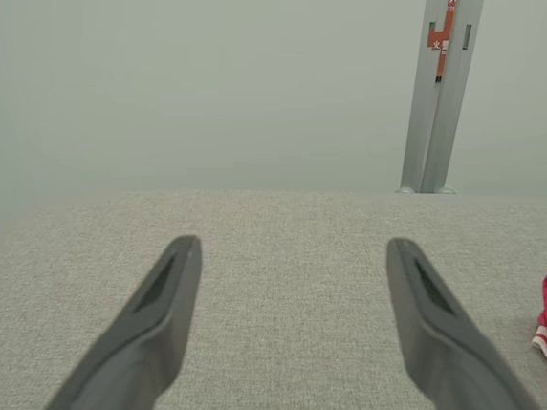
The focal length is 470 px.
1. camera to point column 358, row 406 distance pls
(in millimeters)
About 239mm.
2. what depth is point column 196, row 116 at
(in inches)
About 30.1in.
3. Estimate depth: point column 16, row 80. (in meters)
About 0.747m.
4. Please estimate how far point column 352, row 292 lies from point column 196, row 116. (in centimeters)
About 52.2cm.
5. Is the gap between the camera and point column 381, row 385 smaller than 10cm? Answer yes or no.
No.
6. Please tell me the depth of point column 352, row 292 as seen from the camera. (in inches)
About 12.5in.
